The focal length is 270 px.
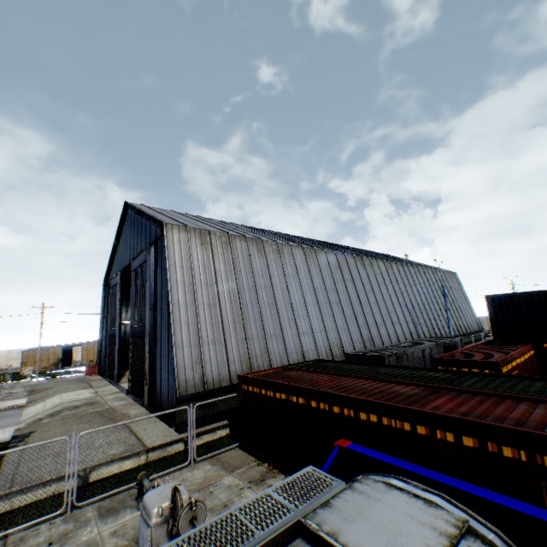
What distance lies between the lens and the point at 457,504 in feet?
10.6

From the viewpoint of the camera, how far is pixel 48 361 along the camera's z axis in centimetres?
4041

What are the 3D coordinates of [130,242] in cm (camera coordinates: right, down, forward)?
(-1291, -281, 2467)

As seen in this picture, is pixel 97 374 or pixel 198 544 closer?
pixel 198 544

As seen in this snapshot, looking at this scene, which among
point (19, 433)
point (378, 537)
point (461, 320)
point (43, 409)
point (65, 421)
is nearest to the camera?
point (378, 537)

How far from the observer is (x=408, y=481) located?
3.65 metres

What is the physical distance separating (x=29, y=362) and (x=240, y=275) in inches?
1651

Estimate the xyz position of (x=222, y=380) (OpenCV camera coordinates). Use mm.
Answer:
(-2703, 5702, 14539)

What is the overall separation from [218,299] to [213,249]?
336cm

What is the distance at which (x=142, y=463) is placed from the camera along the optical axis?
11.1m

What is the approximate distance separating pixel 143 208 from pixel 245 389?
1746cm

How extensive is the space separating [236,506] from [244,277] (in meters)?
15.2

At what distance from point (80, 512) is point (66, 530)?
2.38 feet

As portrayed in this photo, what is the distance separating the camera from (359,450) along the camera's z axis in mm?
4480

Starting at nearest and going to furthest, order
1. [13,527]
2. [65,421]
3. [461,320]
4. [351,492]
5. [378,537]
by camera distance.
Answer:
[378,537], [351,492], [13,527], [65,421], [461,320]

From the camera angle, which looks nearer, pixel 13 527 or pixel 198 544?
pixel 198 544

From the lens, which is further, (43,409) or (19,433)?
(43,409)

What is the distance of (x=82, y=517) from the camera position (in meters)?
7.89

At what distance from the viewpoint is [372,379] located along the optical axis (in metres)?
9.75

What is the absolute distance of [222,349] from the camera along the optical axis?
50.1 feet

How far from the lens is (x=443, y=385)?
819cm

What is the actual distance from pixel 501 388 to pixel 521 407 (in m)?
1.78

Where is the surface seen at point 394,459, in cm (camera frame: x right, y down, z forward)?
(183, 282, 414)
